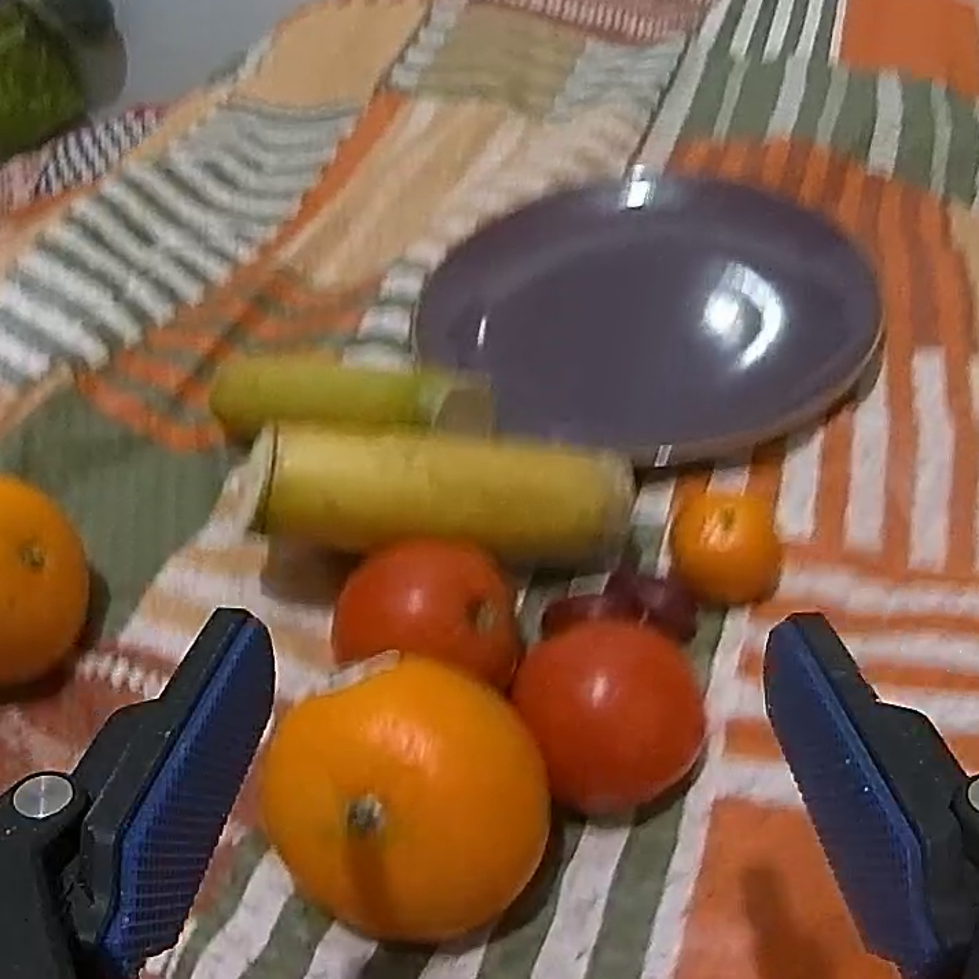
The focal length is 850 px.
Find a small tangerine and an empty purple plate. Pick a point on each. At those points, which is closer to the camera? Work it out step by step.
Small tangerine: pixel (725, 548), depth ≈ 23.4 cm
Empty purple plate: pixel (650, 319), depth ≈ 35.6 cm
Depths: 23.4 < 35.6
Closer: small tangerine
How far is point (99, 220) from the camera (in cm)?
43.8
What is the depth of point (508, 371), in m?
0.34
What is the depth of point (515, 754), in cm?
16.8
